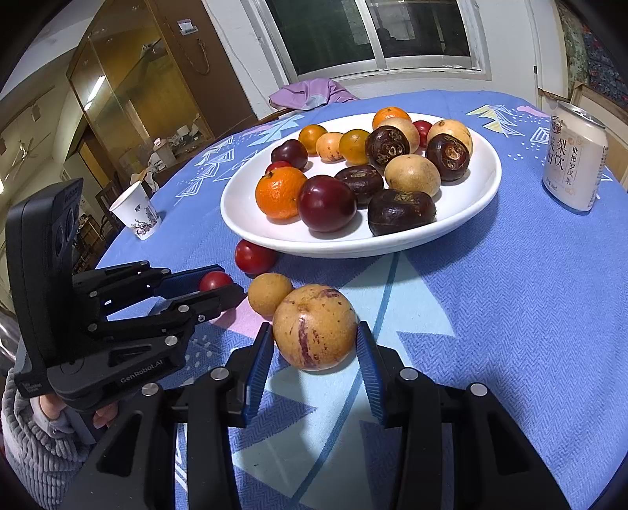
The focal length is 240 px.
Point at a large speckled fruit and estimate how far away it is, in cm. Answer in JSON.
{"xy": [314, 323], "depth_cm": 10.6}
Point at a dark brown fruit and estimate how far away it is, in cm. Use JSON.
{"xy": [393, 211], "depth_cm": 12.9}
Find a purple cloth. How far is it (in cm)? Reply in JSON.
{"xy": [308, 94], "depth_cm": 87.8}
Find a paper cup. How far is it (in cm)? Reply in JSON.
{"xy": [134, 208], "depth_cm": 29.4}
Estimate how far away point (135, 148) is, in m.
1.348
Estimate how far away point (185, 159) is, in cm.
101.3
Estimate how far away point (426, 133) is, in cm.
20.2
